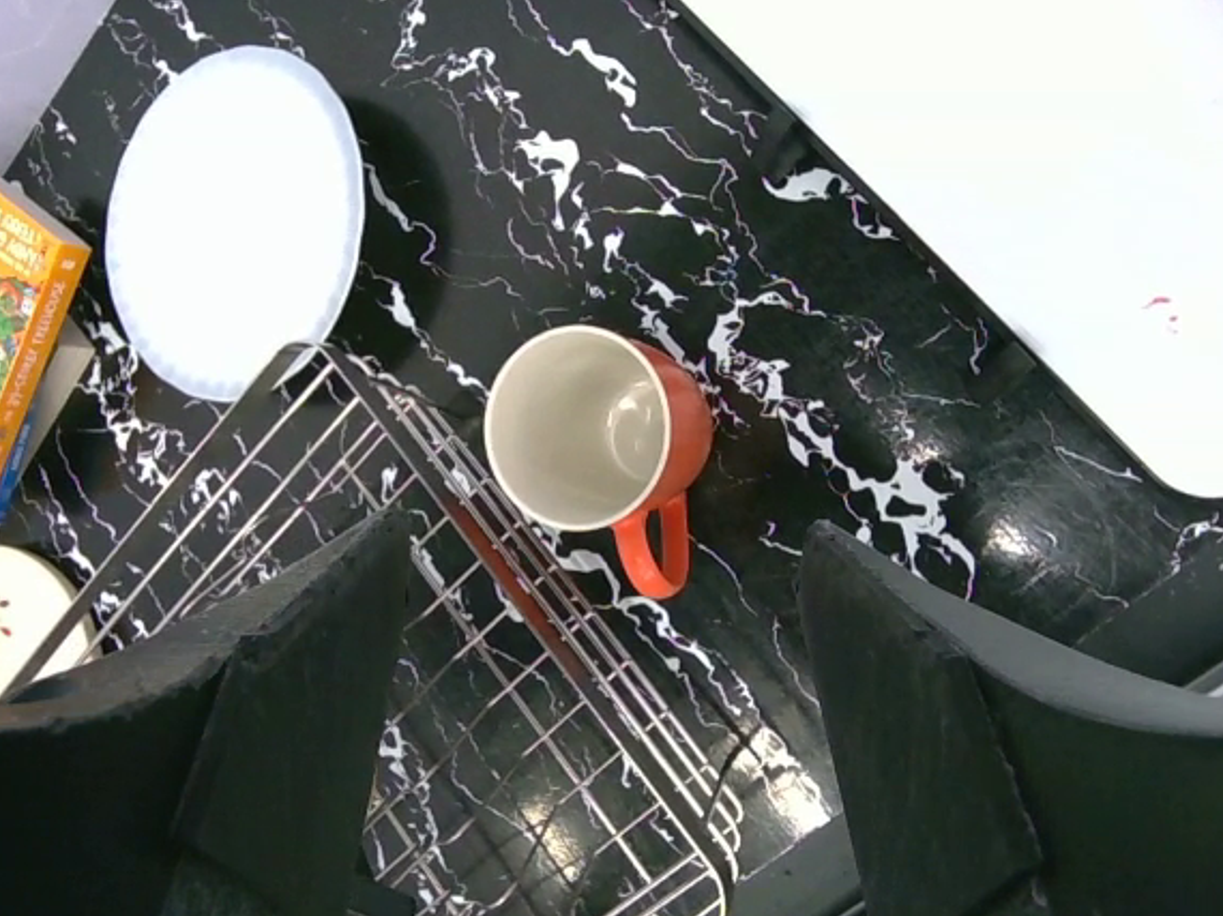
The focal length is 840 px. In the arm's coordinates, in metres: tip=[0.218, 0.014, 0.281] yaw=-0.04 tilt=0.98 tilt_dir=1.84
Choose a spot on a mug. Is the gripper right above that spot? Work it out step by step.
Mug: at (595, 423)
Spot straight below the gripper: (845, 494)
Gap right in the image ≈ -0.120 m
Gap up in the image ≈ 0.036 m
Image right, in the arm's axes = (cos(yaw), sin(yaw)) = (cos(-0.04), sin(-0.04)) = (0.999, -0.040)
Image up, in the arm's axes = (-sin(yaw), cos(yaw)) = (0.040, 0.999)
Move = gap right * image right + gap up * image up = -0.120 * (0.999, -0.040) + 0.036 * (0.040, 0.999) = (-0.118, 0.041) m
Target = tip + move = (0.218, 0.014) + (-0.118, 0.041) = (0.100, 0.055) m
Length of the move = sqrt((-0.118)^2 + 0.041^2) = 0.125 m
Lined up (within 0.02 m)? 0.125 >= 0.02, so no
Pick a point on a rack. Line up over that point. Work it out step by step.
Rack: at (548, 801)
Spot straight below the gripper: (845, 494)
Gap right in the image ≈ -0.160 m
Gap up in the image ≈ -0.168 m
Image right, in the arm's axes = (cos(yaw), sin(yaw)) = (cos(-0.04), sin(-0.04)) = (0.999, -0.040)
Image up, in the arm's axes = (-sin(yaw), cos(yaw)) = (0.040, 0.999)
Move = gap right * image right + gap up * image up = -0.160 * (0.999, -0.040) + (-0.168) * (0.040, 0.999) = (-0.167, -0.161) m
Target = tip + move = (0.218, 0.014) + (-0.167, -0.161) = (0.051, -0.147) m
Length of the move = sqrt((-0.167)^2 + (-0.161)^2) = 0.232 m
Lined up before the move (within 0.02 m)? 0.232 >= 0.02, so no
